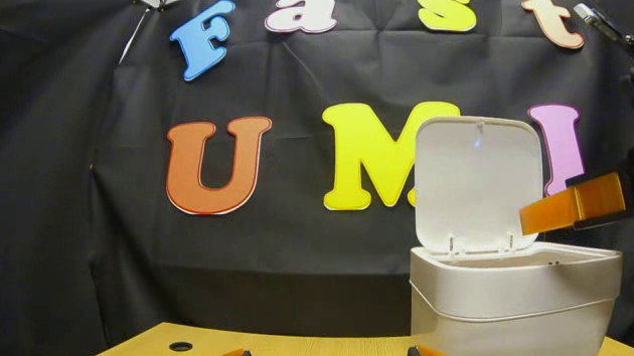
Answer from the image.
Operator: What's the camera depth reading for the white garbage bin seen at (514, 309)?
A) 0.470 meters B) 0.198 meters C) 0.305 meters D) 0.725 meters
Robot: B
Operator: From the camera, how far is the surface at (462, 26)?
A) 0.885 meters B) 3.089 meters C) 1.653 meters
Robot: A
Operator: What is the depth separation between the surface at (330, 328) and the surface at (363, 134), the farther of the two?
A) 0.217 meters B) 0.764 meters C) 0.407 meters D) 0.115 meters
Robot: D
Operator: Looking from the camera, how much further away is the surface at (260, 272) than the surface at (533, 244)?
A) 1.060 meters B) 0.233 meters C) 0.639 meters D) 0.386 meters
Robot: D
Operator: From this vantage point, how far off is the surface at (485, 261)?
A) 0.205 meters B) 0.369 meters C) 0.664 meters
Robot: B
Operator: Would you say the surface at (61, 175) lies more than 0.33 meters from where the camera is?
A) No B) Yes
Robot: B
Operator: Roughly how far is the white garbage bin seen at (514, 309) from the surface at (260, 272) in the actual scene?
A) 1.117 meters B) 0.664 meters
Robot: B
